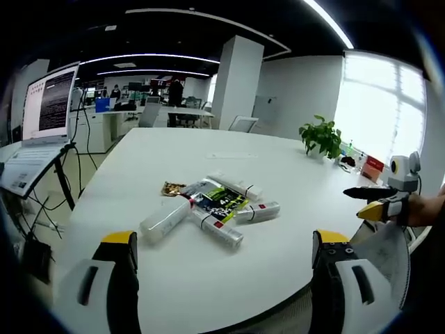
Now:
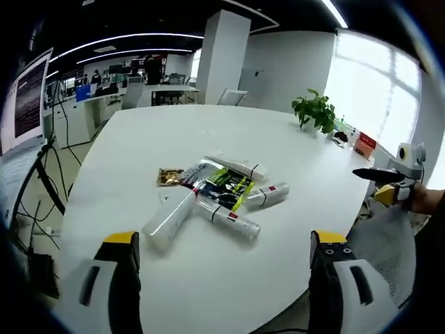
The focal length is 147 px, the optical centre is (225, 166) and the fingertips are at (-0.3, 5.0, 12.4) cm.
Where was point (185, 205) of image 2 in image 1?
[180, 211]
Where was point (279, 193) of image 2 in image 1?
[269, 211]
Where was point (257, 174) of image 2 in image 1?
[251, 194]
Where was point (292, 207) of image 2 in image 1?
[281, 224]
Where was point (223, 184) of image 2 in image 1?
[218, 199]
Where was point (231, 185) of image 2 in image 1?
[226, 201]
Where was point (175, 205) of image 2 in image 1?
[171, 210]
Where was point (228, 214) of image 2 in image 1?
[215, 222]
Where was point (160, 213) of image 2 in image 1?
[157, 214]
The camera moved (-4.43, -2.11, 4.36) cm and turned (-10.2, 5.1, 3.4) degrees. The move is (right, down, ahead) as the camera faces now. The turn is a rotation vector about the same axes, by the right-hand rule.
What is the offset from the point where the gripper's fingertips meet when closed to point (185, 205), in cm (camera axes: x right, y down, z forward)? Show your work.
Same point in image 1: (180, 211)
Lens distortion: too large to triangulate
Depth ≈ 23.9 cm
Right of the camera ≈ -7.0 cm
Down from the camera ≈ 6.6 cm
Offset = (right, down, depth) - fingertips = (-7.0, 6.6, 23.9) - (-0.3, 5.0, 12.4) = (-6.7, 1.6, 11.5) cm
Between the fingers? no
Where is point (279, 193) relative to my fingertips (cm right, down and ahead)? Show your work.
Same point in image 1: (269, 211)
Lens distortion: small
With the camera's turn undone = (269, 211) rotated by (10.2, -5.1, -3.4) degrees = (255, 181)
Shift in x = 255 - 279 = -24 px
Pixels from centre = 255 - 225 = 30 px
Depth = (focal length × move right - pixels from centre × move ahead) / shift = (147 × (-4.43) - 30 × 4.36) / (-24) = (-651.21 - 130.8) / (-24) = -782.01 / (-24) = 32.6 cm
Right of the camera ≈ 12.7 cm
Down from the camera ≈ 6.3 cm
Offset = (right, down, depth) - fingertips = (12.7, 6.3, 32.6) - (-0.3, 5.0, 12.4) = (13.0, 1.3, 20.2) cm
Between the fingers? no
